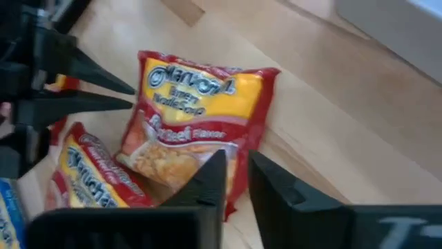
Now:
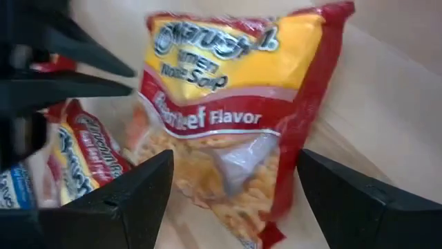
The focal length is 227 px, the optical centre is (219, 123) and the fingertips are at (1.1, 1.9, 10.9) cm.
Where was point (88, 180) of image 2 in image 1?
[102, 185]
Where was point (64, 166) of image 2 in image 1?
[73, 178]
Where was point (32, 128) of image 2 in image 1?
[40, 141]
